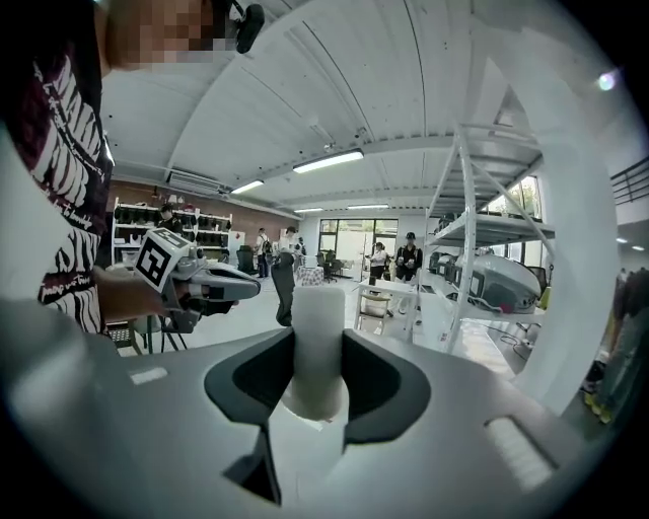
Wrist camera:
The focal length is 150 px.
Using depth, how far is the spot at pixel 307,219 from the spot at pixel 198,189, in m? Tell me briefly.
approx 3.44 meters
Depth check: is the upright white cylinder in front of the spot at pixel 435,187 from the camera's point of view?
yep
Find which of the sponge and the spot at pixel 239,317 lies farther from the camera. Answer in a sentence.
I can't tell, because I don't see any sponge.
